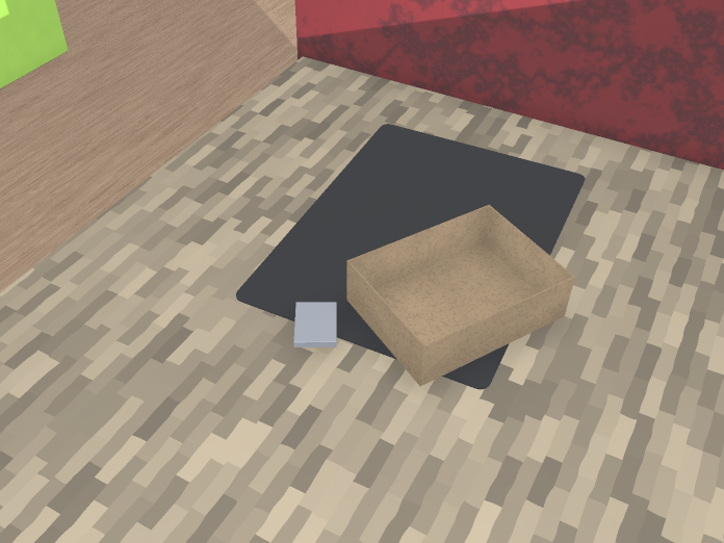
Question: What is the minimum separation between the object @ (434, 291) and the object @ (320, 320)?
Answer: 2 centimeters

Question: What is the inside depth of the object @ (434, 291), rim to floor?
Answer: 7 centimeters

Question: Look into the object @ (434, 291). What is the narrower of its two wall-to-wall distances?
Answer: 17 centimeters

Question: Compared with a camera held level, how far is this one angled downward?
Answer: 42°

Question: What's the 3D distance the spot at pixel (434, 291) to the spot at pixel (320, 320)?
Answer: 16 centimeters

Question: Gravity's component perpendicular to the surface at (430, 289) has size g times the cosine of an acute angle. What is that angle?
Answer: 0°

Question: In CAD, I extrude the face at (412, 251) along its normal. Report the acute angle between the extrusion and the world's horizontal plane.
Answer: 0°

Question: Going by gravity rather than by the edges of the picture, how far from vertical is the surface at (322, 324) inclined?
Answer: 90°

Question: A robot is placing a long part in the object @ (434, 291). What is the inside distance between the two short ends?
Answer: 23 centimeters

